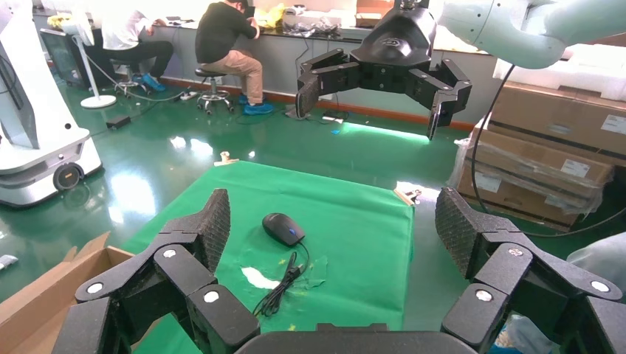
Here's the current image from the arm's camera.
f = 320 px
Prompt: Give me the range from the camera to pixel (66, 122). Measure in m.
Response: about 2.17 m

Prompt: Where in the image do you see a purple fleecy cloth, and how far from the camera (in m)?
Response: I'd need a view that shows the purple fleecy cloth, and this one doesn't.

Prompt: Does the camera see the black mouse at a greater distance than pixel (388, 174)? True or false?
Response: false

